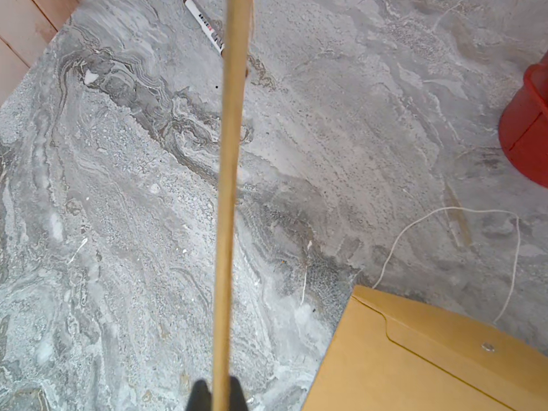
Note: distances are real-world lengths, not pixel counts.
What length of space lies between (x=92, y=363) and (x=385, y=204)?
0.285 metres

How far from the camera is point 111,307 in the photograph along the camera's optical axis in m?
0.329

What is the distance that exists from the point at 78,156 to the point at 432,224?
36.0 centimetres

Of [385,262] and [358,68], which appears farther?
[358,68]

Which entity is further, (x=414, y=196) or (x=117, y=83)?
(x=117, y=83)

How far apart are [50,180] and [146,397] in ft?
0.801

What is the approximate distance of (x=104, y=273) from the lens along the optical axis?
34.1 cm

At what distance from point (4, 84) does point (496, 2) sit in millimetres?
588

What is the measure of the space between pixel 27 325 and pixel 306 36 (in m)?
0.394

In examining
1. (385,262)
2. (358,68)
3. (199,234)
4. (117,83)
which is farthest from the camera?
(117,83)

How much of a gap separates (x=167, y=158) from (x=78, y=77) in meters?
0.181

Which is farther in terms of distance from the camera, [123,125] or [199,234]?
[123,125]

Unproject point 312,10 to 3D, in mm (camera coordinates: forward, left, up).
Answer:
(413, -40, 201)

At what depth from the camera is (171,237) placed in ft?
1.131

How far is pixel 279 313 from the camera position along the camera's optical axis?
1.019ft

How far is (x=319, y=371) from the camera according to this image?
0.954 feet

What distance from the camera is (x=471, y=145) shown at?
13.28 inches

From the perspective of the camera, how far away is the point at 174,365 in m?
0.305

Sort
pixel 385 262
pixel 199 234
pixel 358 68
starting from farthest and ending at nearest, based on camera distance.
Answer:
pixel 358 68 → pixel 199 234 → pixel 385 262

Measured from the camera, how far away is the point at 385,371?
11.11 inches

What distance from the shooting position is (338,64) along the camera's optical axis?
1.260 ft

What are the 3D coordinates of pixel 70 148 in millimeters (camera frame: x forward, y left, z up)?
(398, 237, 62)

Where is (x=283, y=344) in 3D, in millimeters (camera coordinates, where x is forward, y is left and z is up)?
(303, -5, -102)
